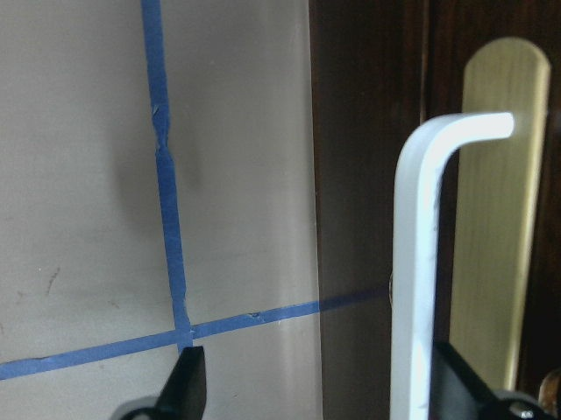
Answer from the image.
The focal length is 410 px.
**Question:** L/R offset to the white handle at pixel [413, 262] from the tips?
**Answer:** Right 2.7 cm

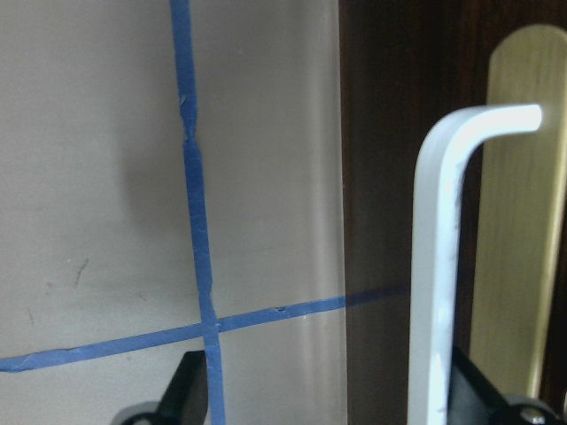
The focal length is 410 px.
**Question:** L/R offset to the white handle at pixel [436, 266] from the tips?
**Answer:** Right 3.6 cm

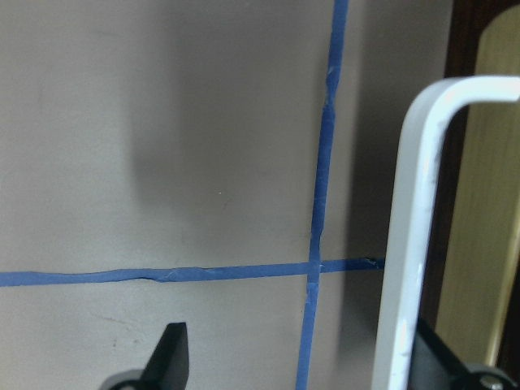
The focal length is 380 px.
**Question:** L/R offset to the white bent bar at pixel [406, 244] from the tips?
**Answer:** Right 4.6 cm

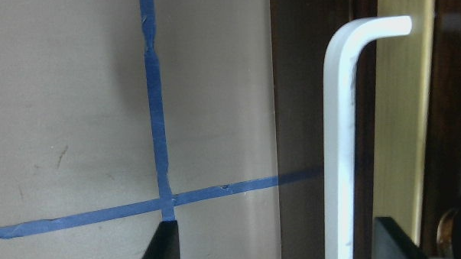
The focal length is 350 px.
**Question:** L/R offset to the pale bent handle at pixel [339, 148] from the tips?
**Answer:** Right 2.5 cm

